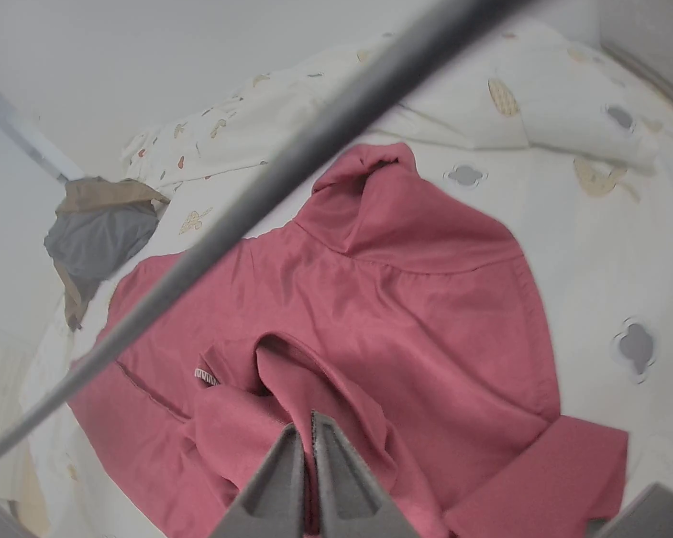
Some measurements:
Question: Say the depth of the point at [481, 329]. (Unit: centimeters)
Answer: 15.5 cm.

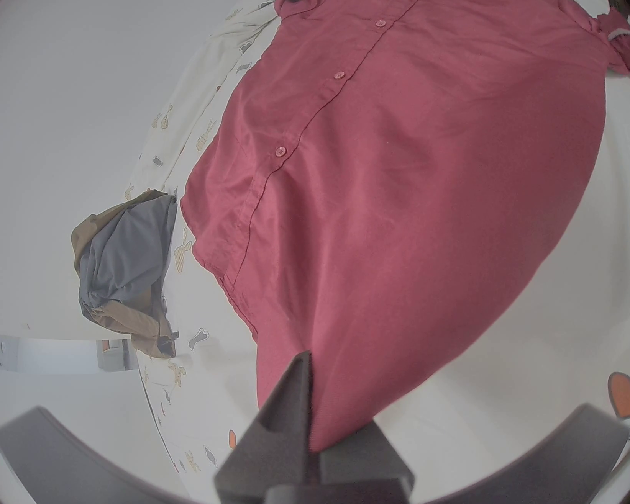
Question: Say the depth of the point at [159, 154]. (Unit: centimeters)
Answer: 50.7 cm.

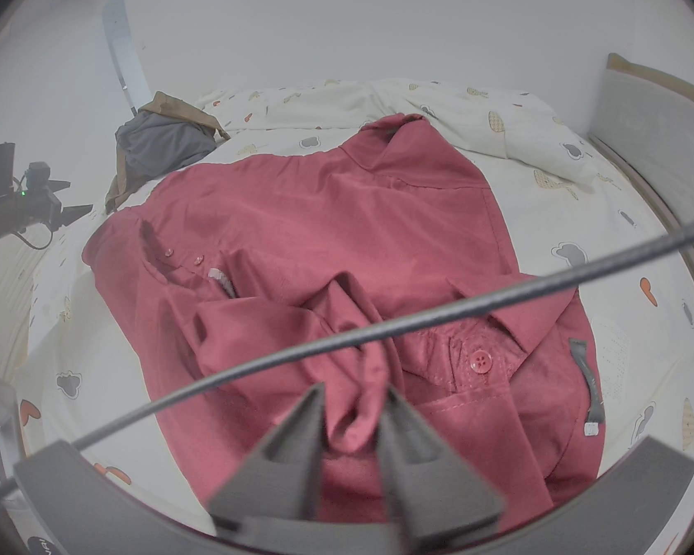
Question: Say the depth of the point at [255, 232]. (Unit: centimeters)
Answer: 20.6 cm.

